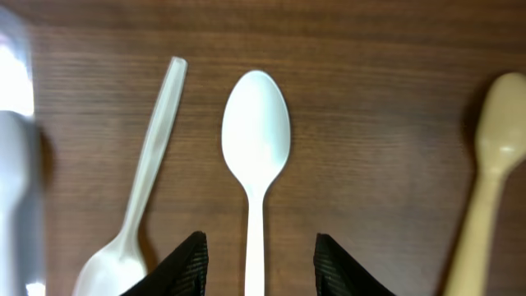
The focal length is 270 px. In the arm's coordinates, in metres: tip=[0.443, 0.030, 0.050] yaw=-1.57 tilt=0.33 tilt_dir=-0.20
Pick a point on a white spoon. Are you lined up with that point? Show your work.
White spoon: at (256, 124)
Spot straight below the gripper: (253, 197)
Gap right in the image ≈ 0.002 m
Gap up in the image ≈ 0.042 m
Image right, in the arm's axes = (cos(yaw), sin(yaw)) = (cos(-1.57), sin(-1.57)) = (0.001, -1.000)
Image up, in the arm's axes = (-sin(yaw), cos(yaw)) = (1.000, 0.001)
Move = gap right × image right + gap up × image up = 0.002 × (0.001, -1.000) + 0.042 × (1.000, 0.001) = (0.042, -0.002) m
New position = tip + move = (0.443, 0.030) + (0.042, -0.002) = (0.485, 0.028) m
Distance to move = √(0.042² + (-0.002)²) = 0.042 m
Lined up (within 0.02 m)? 0.042 ≥ 0.02, so no
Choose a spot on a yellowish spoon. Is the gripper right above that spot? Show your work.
Yellowish spoon: at (501, 131)
Spot straight below the gripper: (253, 197)
Gap right in the image ≈ 0.137 m
Gap up in the image ≈ 0.039 m
Image right, in the arm's axes = (cos(yaw), sin(yaw)) = (cos(-1.57), sin(-1.57)) = (0.001, -1.000)
Image up, in the arm's axes = (-sin(yaw), cos(yaw)) = (1.000, 0.001)
Move = gap right × image right + gap up × image up = 0.137 × (0.001, -1.000) + 0.039 × (1.000, 0.001) = (0.039, -0.137) m
New position = tip + move = (0.443, 0.030) + (0.039, -0.137) = (0.482, -0.107) m
Distance to move = √(0.039² + (-0.137)²) = 0.142 m
Lined up (within 0.02 m)? 0.142 ≥ 0.02, so no
